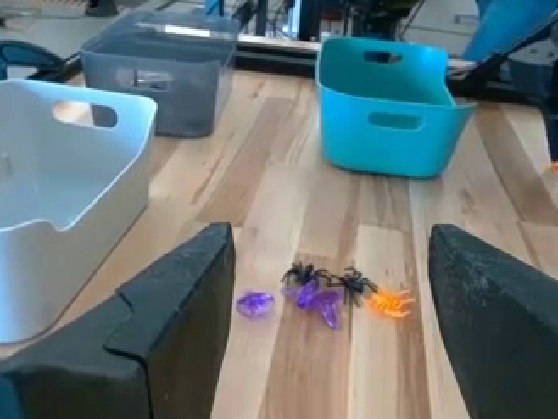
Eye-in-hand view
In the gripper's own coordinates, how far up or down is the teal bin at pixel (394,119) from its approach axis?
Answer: down: 7.9 centimetres
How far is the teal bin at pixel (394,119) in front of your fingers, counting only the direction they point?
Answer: 37.4 centimetres
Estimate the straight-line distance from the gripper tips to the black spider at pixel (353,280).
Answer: 27.4 centimetres
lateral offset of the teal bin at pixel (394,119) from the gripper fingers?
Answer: right: 8.3 centimetres
